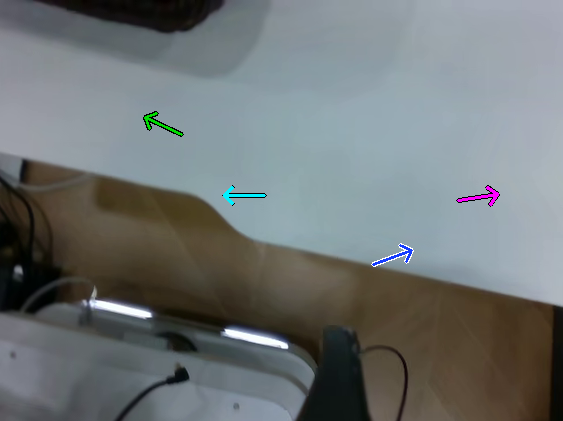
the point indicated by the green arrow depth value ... 42.8 cm
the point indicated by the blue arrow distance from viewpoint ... 40.8 cm
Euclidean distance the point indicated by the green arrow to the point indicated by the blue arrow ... 23.1 cm
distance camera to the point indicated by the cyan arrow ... 42.2 cm
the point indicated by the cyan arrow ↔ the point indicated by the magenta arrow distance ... 20.4 cm
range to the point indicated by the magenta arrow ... 40.2 cm
